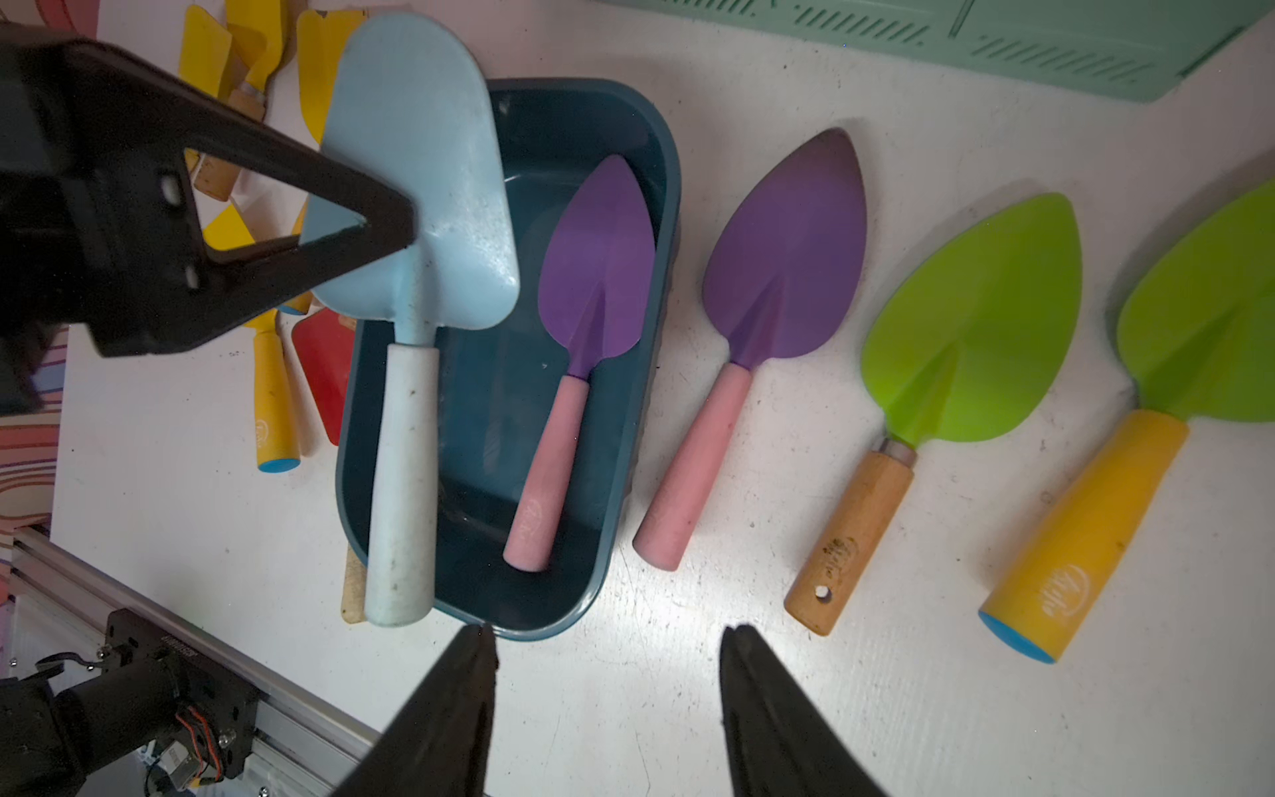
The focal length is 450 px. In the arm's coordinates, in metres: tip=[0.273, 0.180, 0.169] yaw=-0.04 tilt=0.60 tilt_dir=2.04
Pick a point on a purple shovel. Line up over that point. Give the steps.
Purple shovel: at (785, 264)
Going straight down, the gripper lands at: (712, 509)
Error right in the picture ≈ 0.040 m
Error up in the picture ≈ 0.122 m
Picture right, in the arm's axes = (cos(yaw), sin(yaw)) = (cos(-0.04), sin(-0.04)) = (0.999, -0.040)
Picture up, in the arm's axes = (-sin(yaw), cos(yaw)) = (0.040, 0.999)
Move = error right × picture right + error up × picture up = 0.040 × (0.999, -0.040) + 0.122 × (0.040, 0.999) = (0.045, 0.120) m
New position = tip + move = (0.273, 0.180) + (0.045, 0.120) = (0.318, 0.300) m
Distance to move = √(0.045² + 0.120²) = 0.128 m
Lined up before the move (within 0.02 m)? 0.128 ≥ 0.02, so no
